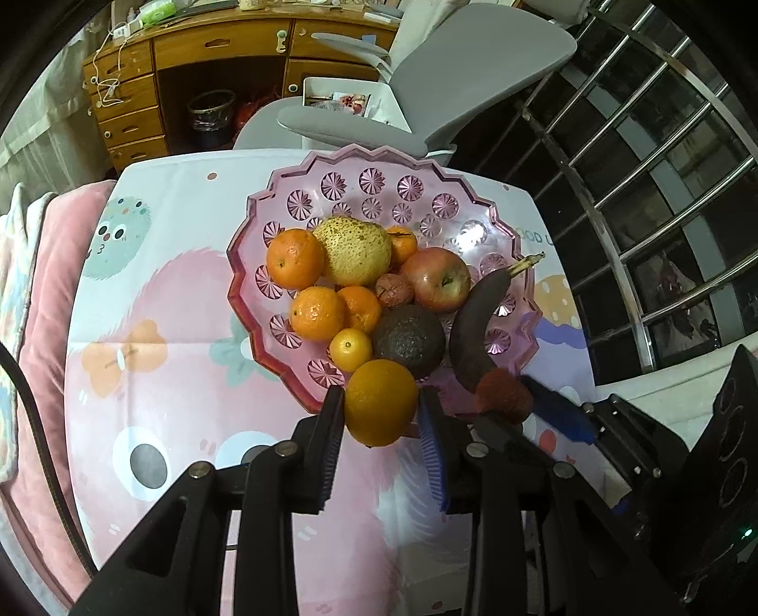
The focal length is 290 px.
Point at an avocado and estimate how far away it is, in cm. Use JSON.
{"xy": [410, 339], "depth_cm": 19.8}
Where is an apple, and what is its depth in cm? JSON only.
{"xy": [442, 278], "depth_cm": 24.3}
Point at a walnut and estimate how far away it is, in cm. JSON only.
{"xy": [394, 290], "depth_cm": 23.2}
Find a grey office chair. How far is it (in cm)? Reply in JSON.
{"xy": [427, 81], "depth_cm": 49.1}
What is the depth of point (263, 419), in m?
0.220
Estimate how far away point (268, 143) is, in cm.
58.4
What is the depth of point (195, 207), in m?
0.263
